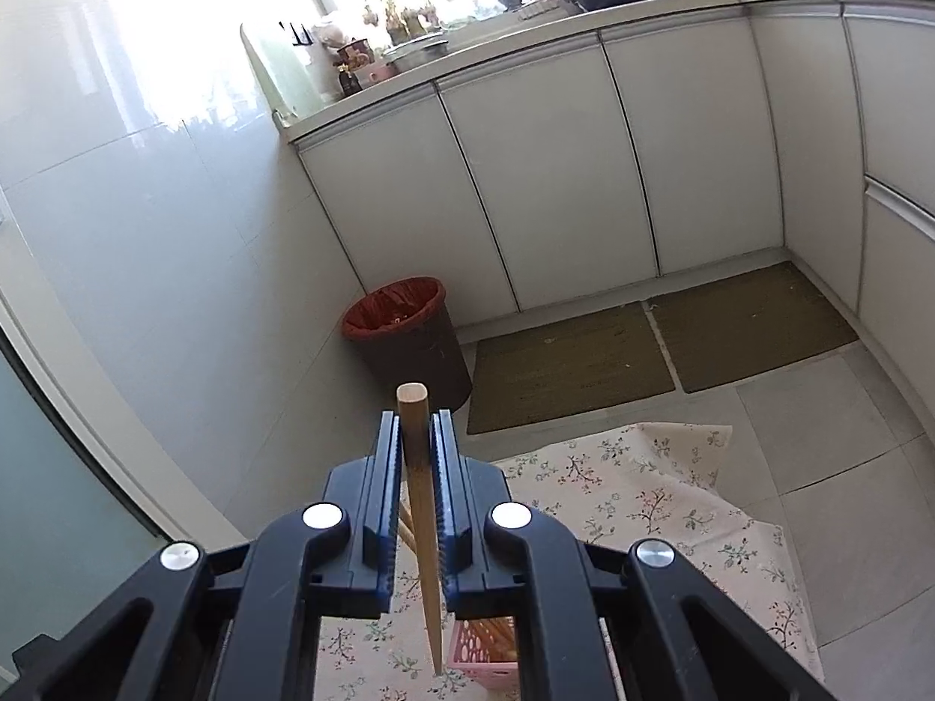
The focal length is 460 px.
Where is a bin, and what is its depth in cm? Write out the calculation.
Pixel: (401, 327)
Opposite edges: (365, 362), (455, 337)
Span in the image = √((455 - 365)² + (362 - 337)²) = 93 px
Physical span ≈ 22.3 cm
Distance = focal length · physical span / span in the image = 460 · 22.3 / 93 = 110.3 cm
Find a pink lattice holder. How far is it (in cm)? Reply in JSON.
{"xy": [467, 655], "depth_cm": 31.9}
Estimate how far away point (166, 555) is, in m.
0.06
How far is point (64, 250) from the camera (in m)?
0.50
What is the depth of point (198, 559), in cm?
6.2
